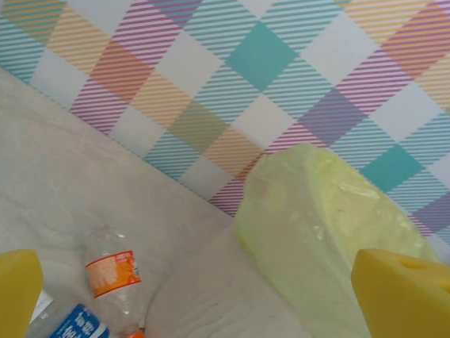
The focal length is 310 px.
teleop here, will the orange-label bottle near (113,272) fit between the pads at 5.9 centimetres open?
Yes.
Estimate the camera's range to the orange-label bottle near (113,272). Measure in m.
0.381
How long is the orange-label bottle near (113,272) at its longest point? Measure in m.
0.059
